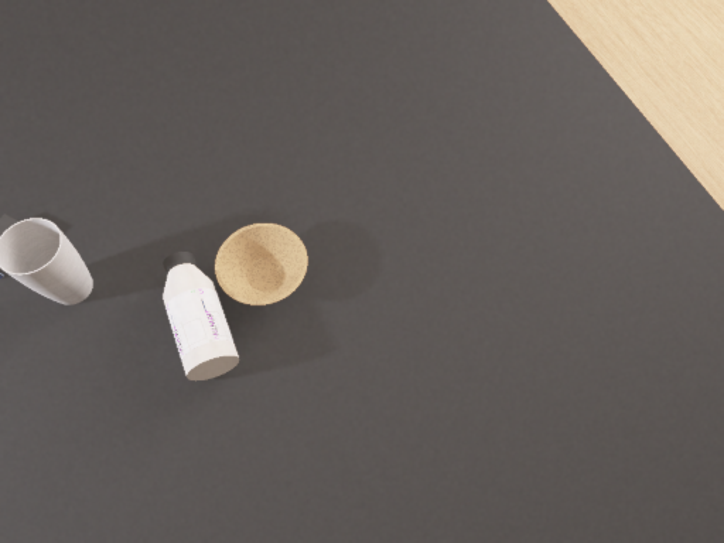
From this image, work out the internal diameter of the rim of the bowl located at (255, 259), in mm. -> ~81 millimetres
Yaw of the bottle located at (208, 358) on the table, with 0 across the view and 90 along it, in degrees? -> ~67 deg
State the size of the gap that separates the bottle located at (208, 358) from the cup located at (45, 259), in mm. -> ~72 millimetres
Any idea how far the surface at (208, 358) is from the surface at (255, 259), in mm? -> ~125 millimetres
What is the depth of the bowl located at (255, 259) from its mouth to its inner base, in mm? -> ~24 millimetres
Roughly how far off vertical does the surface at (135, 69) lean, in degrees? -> ~90 deg
